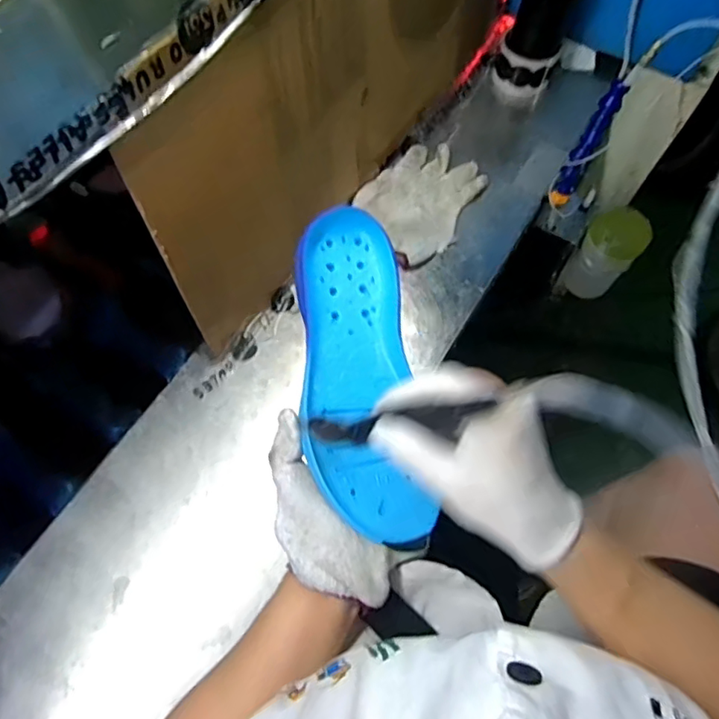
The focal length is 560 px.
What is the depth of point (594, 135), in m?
0.67
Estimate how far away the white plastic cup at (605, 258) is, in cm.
80.4
